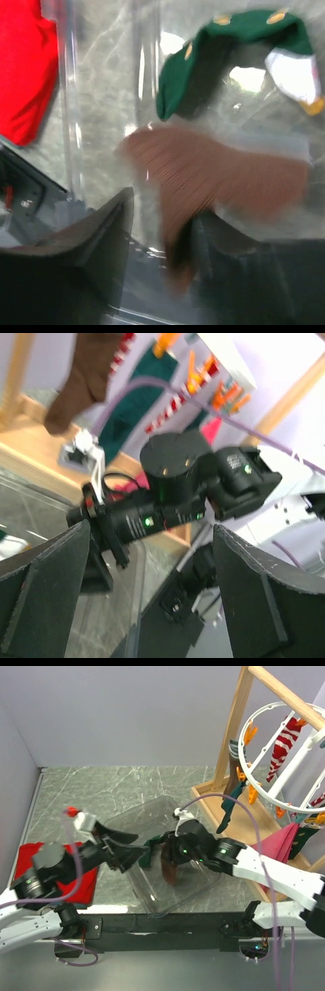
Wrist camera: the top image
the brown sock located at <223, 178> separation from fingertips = 37 mm.
